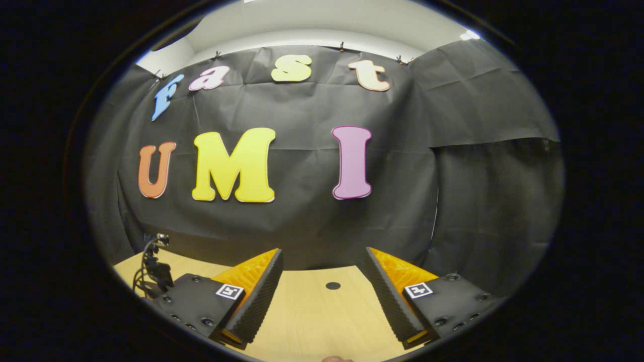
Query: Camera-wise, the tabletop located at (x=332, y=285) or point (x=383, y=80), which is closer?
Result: the tabletop located at (x=332, y=285)
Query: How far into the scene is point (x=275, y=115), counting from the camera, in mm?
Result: approximately 640 millimetres
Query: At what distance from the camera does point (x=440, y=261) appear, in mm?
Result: approximately 544 millimetres
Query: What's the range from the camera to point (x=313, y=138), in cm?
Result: approximately 65.1 centimetres
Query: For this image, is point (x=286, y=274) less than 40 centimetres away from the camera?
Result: no
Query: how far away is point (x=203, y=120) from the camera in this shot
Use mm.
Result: approximately 562 millimetres
